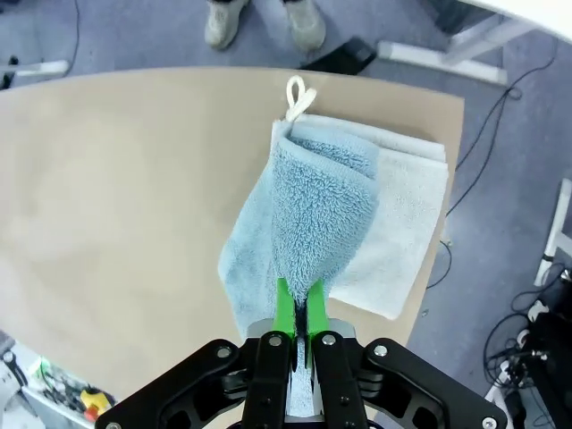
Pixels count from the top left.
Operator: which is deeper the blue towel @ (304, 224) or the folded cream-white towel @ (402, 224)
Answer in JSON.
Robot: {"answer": "folded cream-white towel"}
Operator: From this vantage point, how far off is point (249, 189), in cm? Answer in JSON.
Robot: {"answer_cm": 35.1}
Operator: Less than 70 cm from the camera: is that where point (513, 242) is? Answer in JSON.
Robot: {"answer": false}
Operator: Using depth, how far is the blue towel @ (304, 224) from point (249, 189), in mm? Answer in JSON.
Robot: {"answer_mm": 226}
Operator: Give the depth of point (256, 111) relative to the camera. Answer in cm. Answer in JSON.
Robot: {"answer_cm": 32.5}
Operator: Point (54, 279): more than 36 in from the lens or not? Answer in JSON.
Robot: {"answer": false}
